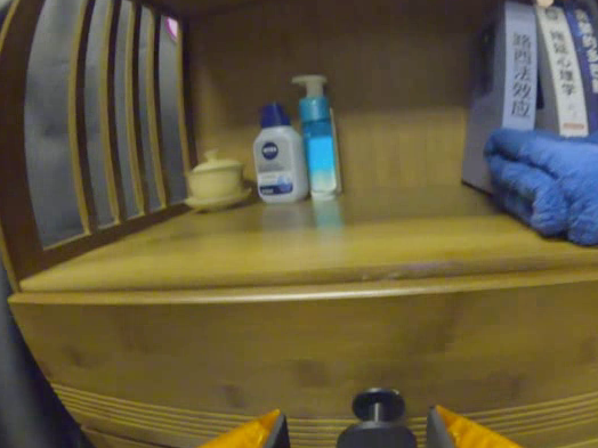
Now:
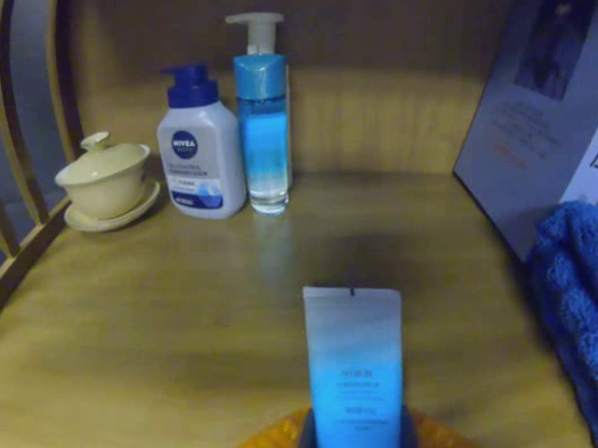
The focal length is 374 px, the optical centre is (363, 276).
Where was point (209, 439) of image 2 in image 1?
[257, 241]
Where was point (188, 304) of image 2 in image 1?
[264, 219]
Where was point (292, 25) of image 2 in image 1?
[334, 86]
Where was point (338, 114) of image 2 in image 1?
[371, 146]
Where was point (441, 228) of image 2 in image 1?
[442, 194]
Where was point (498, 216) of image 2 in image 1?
[483, 182]
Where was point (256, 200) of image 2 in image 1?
[315, 191]
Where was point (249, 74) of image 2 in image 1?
[307, 106]
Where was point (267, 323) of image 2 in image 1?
[312, 218]
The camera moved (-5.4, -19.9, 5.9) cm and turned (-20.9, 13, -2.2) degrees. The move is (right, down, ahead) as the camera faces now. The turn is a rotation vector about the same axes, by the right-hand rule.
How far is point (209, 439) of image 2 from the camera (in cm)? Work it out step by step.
Same point in image 1: (257, 241)
Lens distortion: too large to triangulate
Depth ~ 14.3 cm
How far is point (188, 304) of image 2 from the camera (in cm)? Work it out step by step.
Same point in image 1: (264, 219)
Lens distortion: too large to triangulate
Depth ~ 20.8 cm
